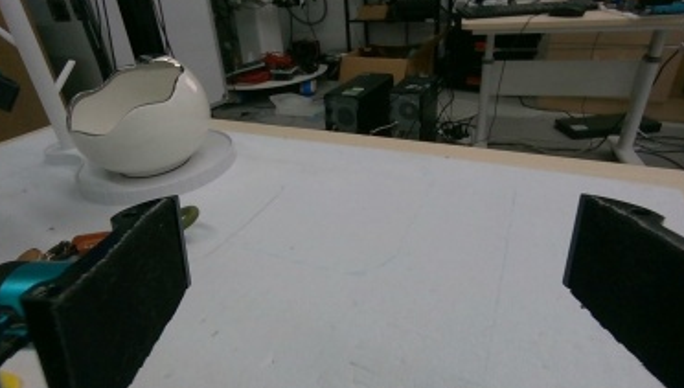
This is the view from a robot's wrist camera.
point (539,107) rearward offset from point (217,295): 2130 mm
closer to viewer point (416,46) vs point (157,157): Point (157,157)
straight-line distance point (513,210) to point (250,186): 241 mm
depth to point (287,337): 231 mm
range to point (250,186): 396 mm
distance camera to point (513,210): 329 mm
